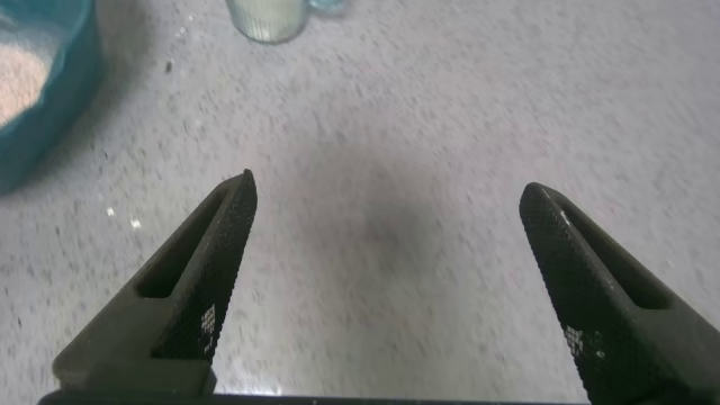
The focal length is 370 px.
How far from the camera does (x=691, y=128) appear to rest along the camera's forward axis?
1.242 feet

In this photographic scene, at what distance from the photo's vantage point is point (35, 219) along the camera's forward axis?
0.264m

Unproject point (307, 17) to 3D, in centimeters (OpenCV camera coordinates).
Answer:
(-4.7, -17.8, 34.3)

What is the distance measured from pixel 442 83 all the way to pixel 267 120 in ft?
0.550

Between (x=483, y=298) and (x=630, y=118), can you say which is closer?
(x=483, y=298)

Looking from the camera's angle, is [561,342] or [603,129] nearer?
[561,342]

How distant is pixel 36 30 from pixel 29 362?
257mm

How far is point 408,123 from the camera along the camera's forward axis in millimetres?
330

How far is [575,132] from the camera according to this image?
35.6cm

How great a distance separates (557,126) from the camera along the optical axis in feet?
1.162

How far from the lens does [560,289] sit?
99 mm

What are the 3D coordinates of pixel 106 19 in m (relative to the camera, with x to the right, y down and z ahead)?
(-0.217, -0.161, 0.311)

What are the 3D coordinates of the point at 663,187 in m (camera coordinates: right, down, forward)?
(0.300, -0.019, 0.354)

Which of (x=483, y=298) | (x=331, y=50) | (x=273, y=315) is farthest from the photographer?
(x=331, y=50)

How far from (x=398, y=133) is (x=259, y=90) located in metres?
0.128

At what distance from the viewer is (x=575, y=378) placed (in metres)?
0.295

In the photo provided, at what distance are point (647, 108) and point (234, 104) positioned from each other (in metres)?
0.412

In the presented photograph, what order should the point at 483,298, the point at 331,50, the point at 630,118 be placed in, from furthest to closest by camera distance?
the point at 630,118 > the point at 331,50 > the point at 483,298

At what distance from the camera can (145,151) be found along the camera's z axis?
289 millimetres

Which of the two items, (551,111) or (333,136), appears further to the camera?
(551,111)

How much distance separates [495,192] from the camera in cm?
32.6

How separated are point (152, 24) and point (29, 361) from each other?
27.7cm

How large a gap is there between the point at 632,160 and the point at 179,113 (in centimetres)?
42.5
